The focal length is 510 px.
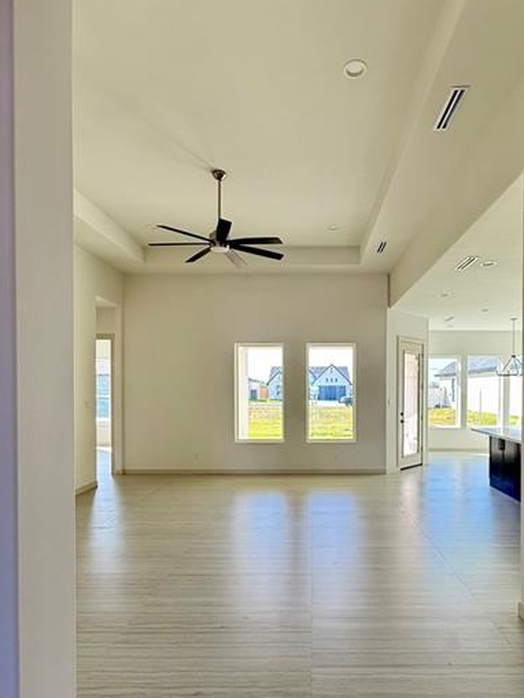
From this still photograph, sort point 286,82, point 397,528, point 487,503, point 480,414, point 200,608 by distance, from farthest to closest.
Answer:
point 480,414
point 487,503
point 397,528
point 286,82
point 200,608

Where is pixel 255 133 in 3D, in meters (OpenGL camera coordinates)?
(-0.03, 1.85, -4.64)

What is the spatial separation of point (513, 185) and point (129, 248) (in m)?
5.92

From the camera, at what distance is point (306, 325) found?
354 inches

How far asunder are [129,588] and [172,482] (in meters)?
4.66

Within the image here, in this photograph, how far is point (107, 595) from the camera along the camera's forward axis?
347 centimetres

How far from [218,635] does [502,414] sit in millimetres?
11296

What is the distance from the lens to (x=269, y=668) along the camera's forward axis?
7.94 ft

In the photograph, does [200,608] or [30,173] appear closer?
[30,173]

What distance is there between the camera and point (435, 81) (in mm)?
3204

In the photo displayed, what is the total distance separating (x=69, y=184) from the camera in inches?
76.0

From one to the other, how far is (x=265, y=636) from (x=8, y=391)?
2.10 metres

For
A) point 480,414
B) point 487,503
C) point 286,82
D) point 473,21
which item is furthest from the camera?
point 480,414

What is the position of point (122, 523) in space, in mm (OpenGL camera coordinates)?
(-1499, -1917, -5541)

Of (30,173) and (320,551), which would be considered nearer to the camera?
(30,173)

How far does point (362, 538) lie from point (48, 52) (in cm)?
433

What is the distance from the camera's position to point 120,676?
95.9 inches

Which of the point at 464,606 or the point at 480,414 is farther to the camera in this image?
the point at 480,414

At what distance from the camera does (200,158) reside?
5205mm

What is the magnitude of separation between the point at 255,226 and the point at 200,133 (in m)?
2.84

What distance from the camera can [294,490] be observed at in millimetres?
7252

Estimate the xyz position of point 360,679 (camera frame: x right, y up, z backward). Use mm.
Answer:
(475, -1604, -2275)

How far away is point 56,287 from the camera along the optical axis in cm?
178
